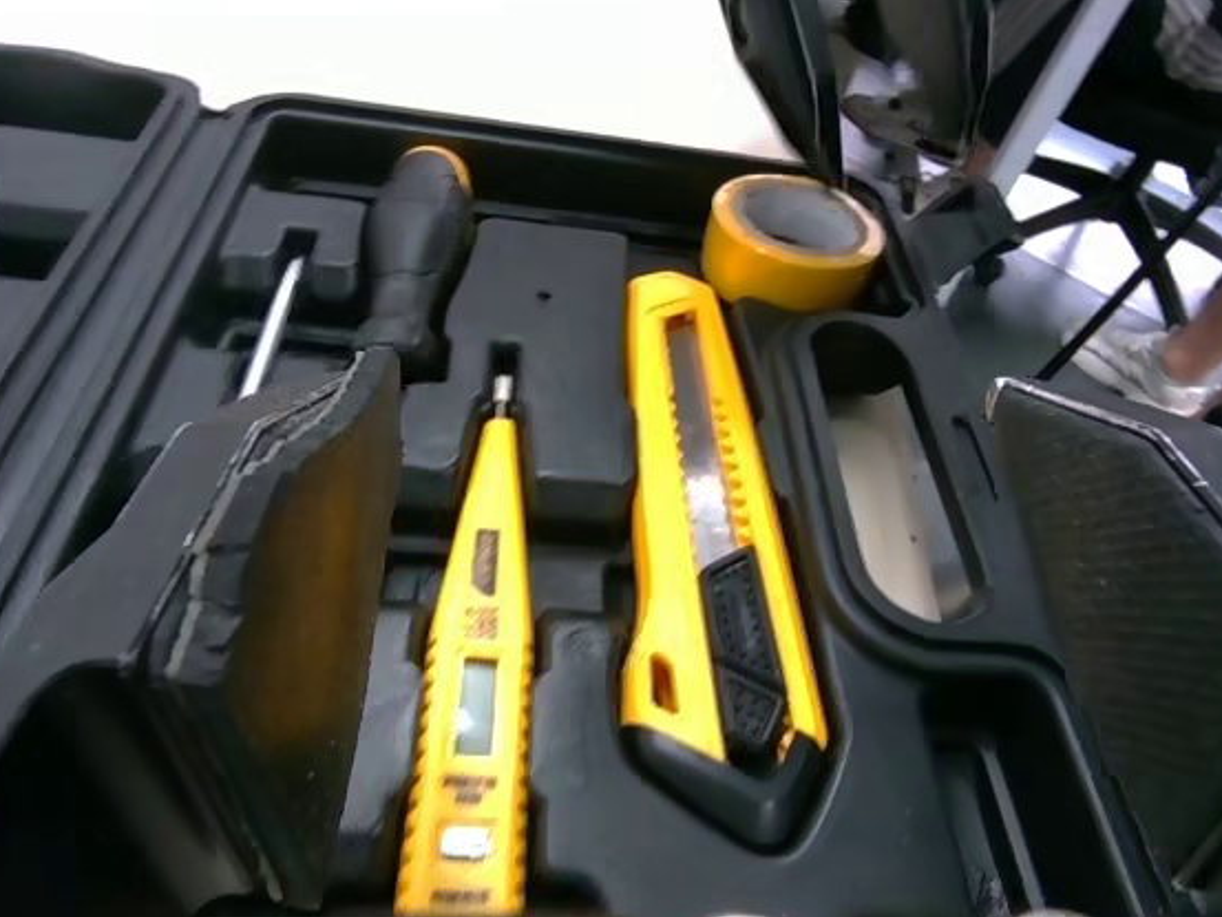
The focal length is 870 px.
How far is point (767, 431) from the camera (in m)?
0.198
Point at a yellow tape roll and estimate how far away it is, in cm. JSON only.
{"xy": [789, 241], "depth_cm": 23.2}
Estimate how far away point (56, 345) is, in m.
0.167
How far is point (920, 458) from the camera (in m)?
0.206
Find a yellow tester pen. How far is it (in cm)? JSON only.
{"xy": [467, 809], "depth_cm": 13.3}
